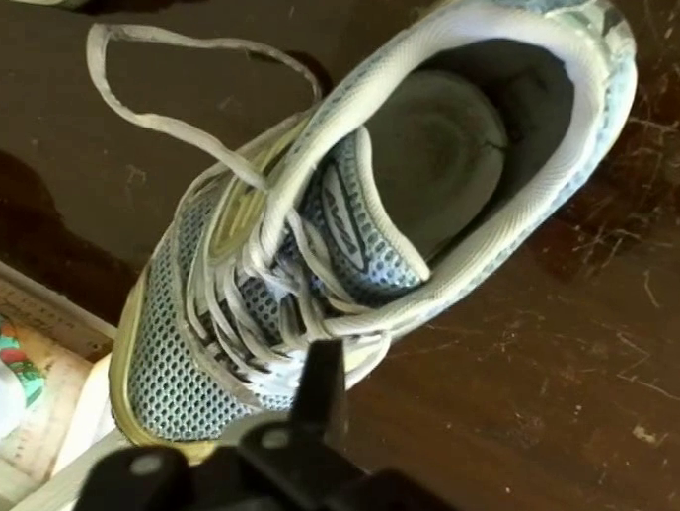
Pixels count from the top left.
Along the viewing direction, how far away is point (x=518, y=212), in cm? Number only.
Answer: 22.0
Give the depth of point (x=177, y=271) relative to the camera. I need it in cm. Number only.
Answer: 29.6
Next, the distance between point (x=181, y=169) and point (x=288, y=27). I need it in cm. Number only.
Answer: 8.5
Could you estimate how much farther point (x=288, y=27) is from the camera than point (x=312, y=263), in cm? Number only.
Answer: 8.9
